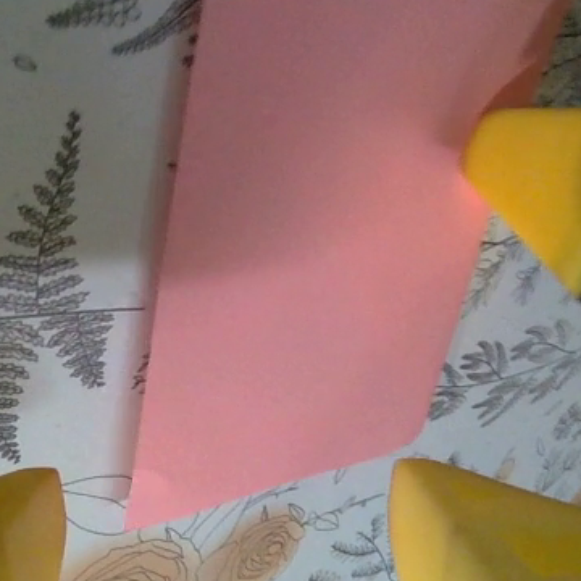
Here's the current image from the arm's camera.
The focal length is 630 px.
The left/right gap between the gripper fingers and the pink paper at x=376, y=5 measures 2.8 centimeters to the right.
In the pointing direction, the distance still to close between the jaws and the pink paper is 5.7 centimeters.
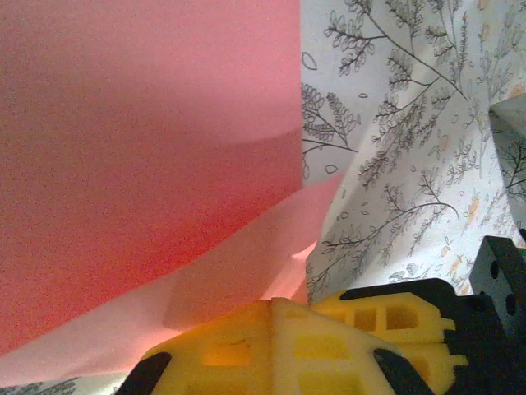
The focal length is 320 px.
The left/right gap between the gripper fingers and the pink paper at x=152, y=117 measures 2.6 centimeters to the left.
